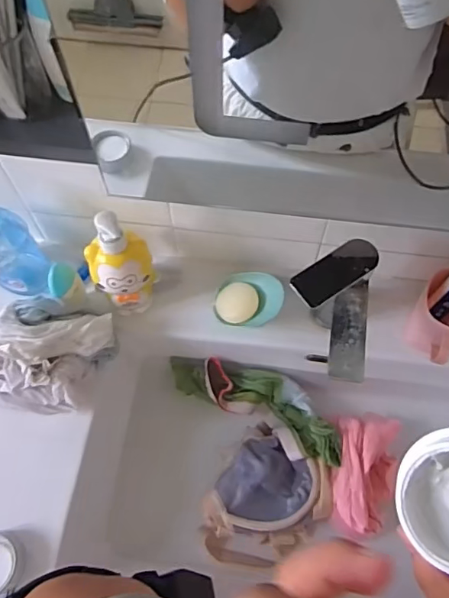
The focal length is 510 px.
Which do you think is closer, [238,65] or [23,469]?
[23,469]

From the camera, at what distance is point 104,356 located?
2.244 feet

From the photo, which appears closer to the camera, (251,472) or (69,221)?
(251,472)

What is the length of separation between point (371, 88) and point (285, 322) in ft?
1.185

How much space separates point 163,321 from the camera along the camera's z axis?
0.759 metres

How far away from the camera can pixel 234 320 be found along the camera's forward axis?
693 mm

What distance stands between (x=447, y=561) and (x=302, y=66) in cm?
65.2

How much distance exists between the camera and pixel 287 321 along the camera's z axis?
2.523ft

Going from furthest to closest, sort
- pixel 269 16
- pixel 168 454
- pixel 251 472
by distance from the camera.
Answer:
pixel 168 454 → pixel 251 472 → pixel 269 16

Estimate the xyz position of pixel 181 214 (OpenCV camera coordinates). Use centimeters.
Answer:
(-6.0, -11.8, 72.3)

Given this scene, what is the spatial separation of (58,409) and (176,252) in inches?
10.42

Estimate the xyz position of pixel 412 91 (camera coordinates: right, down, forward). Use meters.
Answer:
(0.277, -0.305, 0.746)

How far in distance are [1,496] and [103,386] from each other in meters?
0.180

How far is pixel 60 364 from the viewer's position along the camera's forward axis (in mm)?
651

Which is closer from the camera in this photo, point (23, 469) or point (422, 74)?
point (23, 469)

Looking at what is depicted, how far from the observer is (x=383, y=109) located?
2.482 feet

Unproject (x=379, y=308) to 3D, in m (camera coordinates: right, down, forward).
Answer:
(0.230, 0.015, 0.749)

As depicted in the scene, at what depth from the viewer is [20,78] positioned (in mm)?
431

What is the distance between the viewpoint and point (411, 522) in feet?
0.831

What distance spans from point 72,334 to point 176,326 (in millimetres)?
171

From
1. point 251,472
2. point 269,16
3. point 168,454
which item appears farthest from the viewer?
point 168,454

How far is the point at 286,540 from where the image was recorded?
66.5cm

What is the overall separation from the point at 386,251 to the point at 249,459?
13.78 inches
